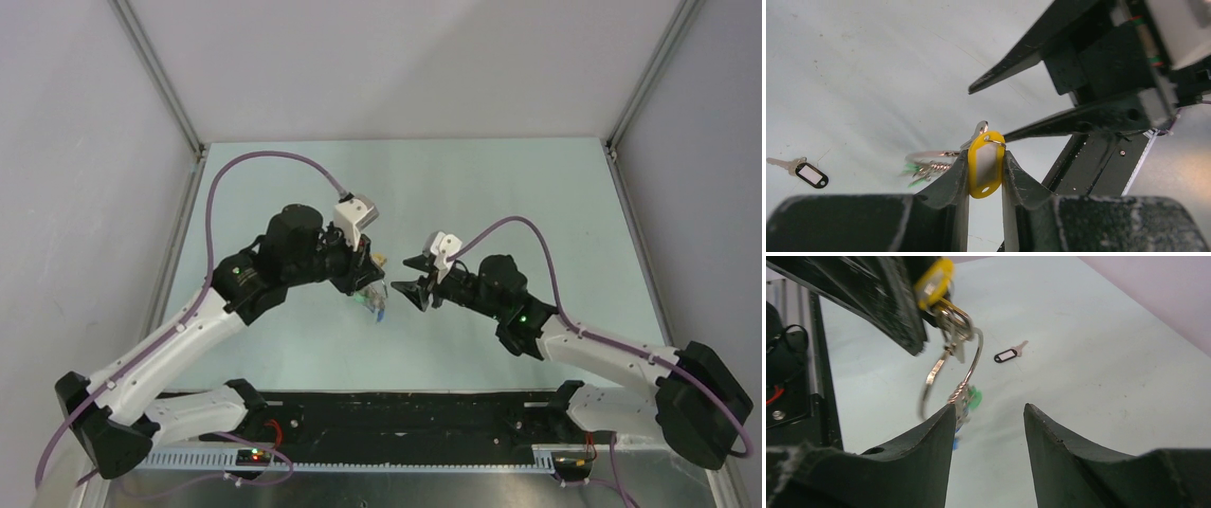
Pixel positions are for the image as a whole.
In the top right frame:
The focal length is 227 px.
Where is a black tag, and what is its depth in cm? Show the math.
Pixel: (807, 173)
Edges: (797, 165), (825, 185)
Size in pixels = sqrt((825 - 797)^2 + (185 - 165)^2) = 34 px
Physical size: about 4.9 cm
Distance from the camera = focal length * physical size / size in pixels = 227 * 4.9 / 34 = 32.7 cm
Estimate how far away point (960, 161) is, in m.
0.12
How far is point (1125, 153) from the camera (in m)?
0.45
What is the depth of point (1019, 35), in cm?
45.7
